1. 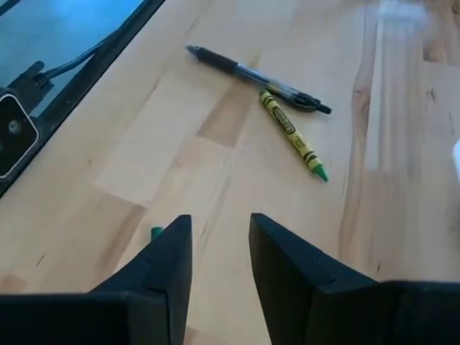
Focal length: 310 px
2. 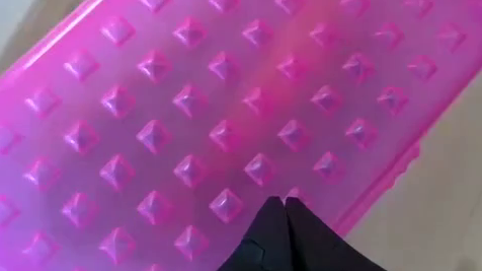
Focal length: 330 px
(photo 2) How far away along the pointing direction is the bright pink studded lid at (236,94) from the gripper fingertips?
0.021 m.
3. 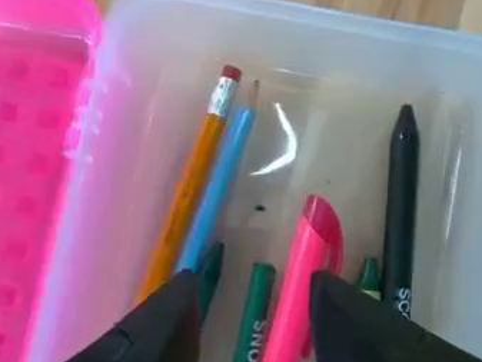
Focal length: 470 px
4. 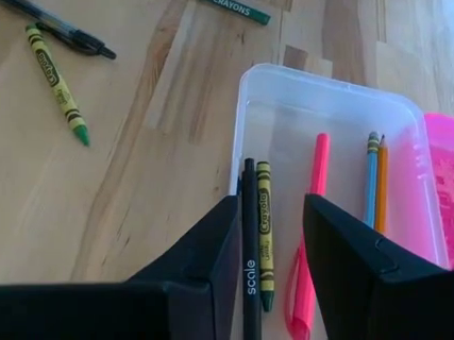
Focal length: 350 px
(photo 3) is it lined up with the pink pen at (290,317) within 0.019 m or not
No.
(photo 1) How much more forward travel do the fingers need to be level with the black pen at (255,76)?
0.183 m.
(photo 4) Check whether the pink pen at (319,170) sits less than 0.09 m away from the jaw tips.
No.
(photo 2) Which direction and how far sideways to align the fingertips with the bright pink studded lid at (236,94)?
Left: 0.018 m.
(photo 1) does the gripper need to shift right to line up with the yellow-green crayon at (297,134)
Yes.
